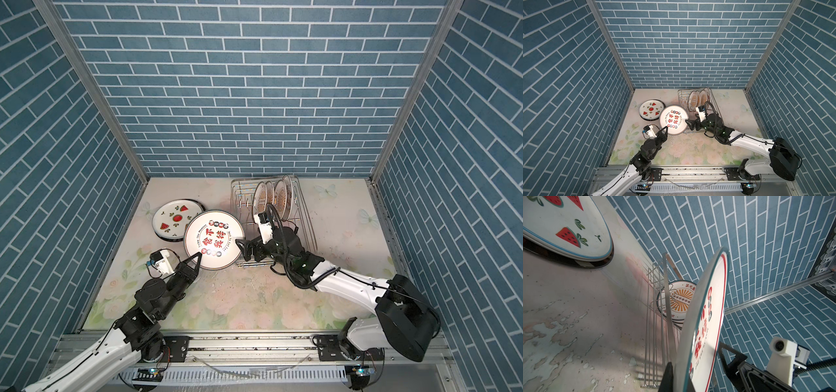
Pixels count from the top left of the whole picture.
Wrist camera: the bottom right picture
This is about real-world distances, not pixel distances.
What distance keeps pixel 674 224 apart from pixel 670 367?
549 mm

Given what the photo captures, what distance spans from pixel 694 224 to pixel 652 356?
1.721 feet

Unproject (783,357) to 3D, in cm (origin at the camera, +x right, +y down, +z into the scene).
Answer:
(19.2, 9.0, 19.4)

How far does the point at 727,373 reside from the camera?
0.781 feet

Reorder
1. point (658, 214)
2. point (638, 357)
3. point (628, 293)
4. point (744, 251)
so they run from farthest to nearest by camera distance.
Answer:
point (744, 251), point (658, 214), point (628, 293), point (638, 357)

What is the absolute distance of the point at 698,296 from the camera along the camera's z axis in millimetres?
77

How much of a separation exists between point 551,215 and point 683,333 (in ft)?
0.893

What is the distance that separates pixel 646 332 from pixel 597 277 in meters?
0.179

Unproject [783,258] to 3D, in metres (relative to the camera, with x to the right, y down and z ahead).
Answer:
(0.626, -0.244, 0.637)

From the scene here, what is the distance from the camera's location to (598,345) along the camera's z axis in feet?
0.646

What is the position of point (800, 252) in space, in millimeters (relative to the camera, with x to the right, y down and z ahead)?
(710, -268, 621)

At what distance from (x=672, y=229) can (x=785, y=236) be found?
0.567m

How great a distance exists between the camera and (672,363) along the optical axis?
0.271ft

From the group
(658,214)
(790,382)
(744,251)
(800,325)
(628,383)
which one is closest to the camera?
(790,382)

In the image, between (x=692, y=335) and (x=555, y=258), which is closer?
(x=692, y=335)

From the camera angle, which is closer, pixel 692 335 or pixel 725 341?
pixel 692 335

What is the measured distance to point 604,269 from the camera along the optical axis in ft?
0.879

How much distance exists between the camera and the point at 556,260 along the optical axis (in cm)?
16.1

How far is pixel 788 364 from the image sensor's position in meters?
0.183

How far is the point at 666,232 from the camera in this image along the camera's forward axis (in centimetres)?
50.6

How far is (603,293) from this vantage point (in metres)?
0.244

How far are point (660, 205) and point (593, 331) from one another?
0.484m
